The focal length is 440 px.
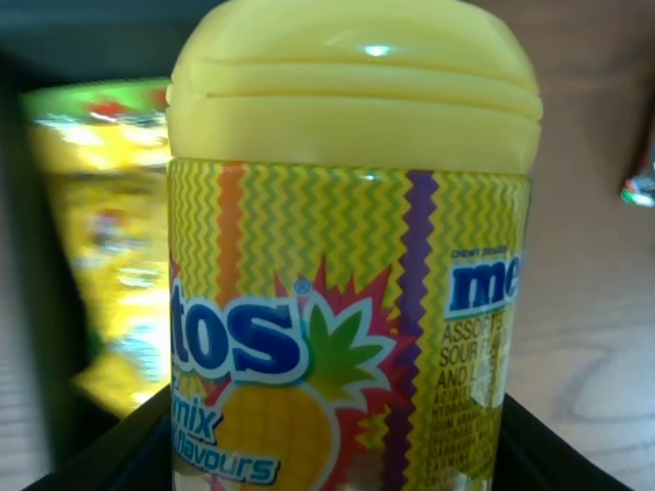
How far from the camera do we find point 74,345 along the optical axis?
20.6cm

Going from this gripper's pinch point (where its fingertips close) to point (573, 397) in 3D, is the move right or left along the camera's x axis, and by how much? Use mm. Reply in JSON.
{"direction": "right", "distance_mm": 172}

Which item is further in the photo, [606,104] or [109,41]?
[606,104]

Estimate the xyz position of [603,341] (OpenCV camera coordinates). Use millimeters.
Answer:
(195, 68, 310)

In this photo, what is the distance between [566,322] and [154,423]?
30.2 centimetres

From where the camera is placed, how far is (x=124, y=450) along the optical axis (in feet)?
0.207

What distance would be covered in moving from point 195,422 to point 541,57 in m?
0.318

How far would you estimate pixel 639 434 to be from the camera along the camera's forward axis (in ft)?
1.047

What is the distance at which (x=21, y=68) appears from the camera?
18.6cm

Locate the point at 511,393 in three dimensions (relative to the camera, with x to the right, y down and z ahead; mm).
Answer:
(123, 99, 296)

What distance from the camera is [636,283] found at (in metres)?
0.315

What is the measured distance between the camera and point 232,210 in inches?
2.12

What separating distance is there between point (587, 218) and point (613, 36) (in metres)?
0.128

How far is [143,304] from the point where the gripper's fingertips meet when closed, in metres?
0.107

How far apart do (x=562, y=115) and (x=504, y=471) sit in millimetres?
291

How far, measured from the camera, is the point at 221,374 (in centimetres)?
5.7

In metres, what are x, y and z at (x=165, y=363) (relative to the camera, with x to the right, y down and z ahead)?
(-0.065, 0.047, 0.177)

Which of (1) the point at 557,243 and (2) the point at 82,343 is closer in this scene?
(2) the point at 82,343

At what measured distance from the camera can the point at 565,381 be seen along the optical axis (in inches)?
11.98

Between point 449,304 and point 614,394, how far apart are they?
0.334 metres

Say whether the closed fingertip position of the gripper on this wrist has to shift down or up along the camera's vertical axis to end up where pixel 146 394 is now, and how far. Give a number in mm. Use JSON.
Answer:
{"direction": "down", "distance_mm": 30}

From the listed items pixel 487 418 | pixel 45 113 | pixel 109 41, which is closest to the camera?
pixel 487 418

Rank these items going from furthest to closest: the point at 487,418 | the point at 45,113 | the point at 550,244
the point at 550,244 → the point at 45,113 → the point at 487,418

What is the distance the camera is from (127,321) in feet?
0.590

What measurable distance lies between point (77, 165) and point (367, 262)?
0.201 m

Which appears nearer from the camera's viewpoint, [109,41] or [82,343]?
[109,41]

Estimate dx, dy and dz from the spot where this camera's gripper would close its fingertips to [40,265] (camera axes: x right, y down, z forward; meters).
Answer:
(-0.119, -0.026, 0.088)
